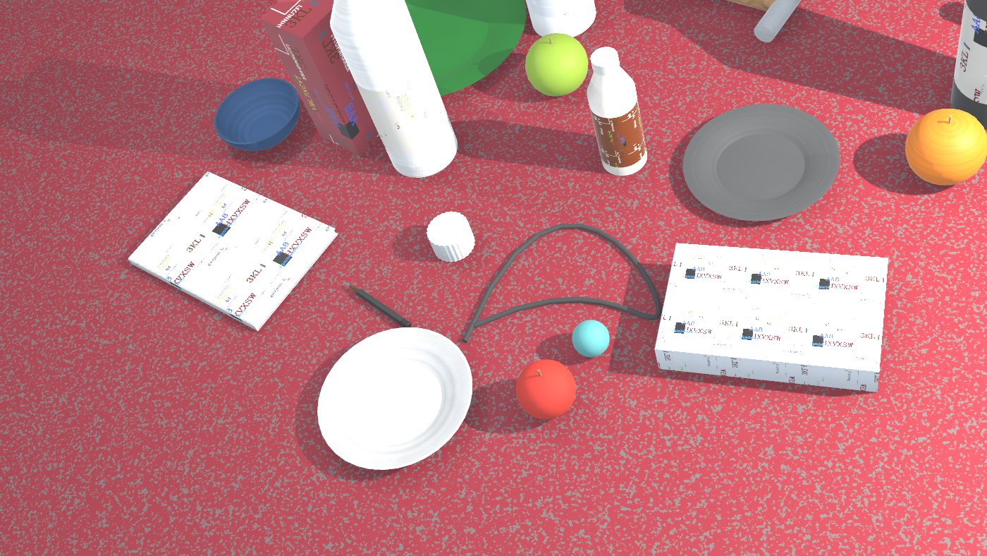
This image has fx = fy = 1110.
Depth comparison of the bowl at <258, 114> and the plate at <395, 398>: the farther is the bowl.
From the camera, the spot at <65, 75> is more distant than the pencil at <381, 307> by forty centimetres.
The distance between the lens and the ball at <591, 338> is one hundred sixteen centimetres.
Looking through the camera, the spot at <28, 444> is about one hundred thirty centimetres away.
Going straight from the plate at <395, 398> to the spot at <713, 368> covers thirty-four centimetres.
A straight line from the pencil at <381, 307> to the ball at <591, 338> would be twenty-six centimetres long.
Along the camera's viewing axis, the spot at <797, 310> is one hundred twelve centimetres out.
